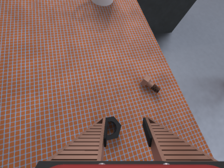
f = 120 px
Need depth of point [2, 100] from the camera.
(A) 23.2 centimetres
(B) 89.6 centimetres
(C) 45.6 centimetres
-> A
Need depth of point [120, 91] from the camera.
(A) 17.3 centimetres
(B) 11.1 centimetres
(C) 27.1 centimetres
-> C
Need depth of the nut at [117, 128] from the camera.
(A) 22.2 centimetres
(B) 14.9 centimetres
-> A
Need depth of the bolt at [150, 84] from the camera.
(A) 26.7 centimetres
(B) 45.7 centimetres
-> A
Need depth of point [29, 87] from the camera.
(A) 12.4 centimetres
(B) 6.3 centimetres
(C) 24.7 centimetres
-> C
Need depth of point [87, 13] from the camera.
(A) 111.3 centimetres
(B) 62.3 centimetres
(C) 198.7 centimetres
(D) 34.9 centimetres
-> D
